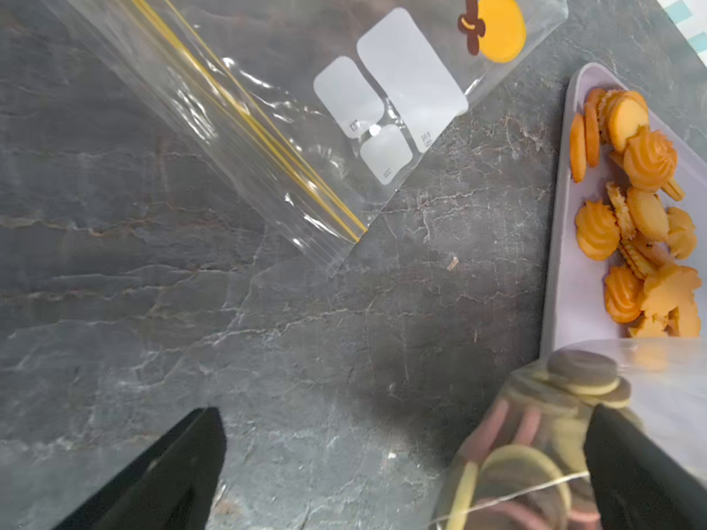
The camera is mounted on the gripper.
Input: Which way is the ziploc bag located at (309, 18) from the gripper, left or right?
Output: Left.
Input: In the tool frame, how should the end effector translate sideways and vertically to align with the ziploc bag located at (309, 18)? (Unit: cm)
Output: Left 4 centimeters / up 8 centimeters.
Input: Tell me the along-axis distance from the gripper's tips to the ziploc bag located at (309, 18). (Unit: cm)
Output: 13 centimeters.
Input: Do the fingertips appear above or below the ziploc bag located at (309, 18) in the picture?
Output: Below.
